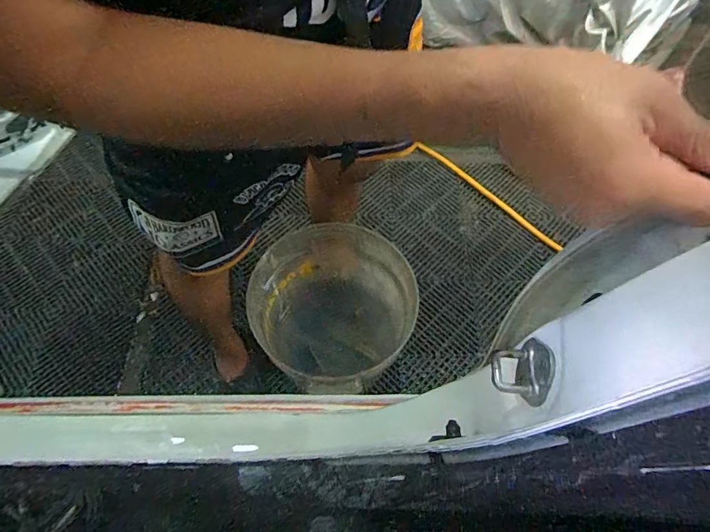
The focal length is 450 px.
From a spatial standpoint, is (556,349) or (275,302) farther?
(275,302)

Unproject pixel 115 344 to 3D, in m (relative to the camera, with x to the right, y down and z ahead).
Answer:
(-0.557, 0.182, 1.043)

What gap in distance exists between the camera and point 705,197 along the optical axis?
0.202 metres

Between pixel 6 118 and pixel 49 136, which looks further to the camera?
pixel 49 136

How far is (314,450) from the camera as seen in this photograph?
1.974ft

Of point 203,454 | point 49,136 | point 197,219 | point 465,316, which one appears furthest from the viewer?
point 465,316

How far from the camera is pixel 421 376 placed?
1012 mm

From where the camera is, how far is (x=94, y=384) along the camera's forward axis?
0.975 m

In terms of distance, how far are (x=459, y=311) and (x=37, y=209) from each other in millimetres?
1128

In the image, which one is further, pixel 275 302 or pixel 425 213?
pixel 425 213

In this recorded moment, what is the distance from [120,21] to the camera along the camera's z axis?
234mm

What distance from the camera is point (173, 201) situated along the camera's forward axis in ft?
1.650

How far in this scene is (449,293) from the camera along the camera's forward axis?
112.8 cm

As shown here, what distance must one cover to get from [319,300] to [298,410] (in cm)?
34.6

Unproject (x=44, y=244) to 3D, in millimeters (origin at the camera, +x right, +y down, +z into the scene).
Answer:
(-795, -55, 1148)

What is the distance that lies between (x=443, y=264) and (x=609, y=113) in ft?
3.206

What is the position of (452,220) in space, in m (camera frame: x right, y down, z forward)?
(0.271, -0.126, 1.246)

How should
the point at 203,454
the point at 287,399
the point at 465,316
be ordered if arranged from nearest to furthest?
the point at 203,454, the point at 287,399, the point at 465,316

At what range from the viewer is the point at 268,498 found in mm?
559

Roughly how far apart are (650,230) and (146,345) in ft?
3.348

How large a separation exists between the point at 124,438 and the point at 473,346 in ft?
2.410

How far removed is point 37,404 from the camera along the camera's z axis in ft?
2.313

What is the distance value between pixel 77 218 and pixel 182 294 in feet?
1.222
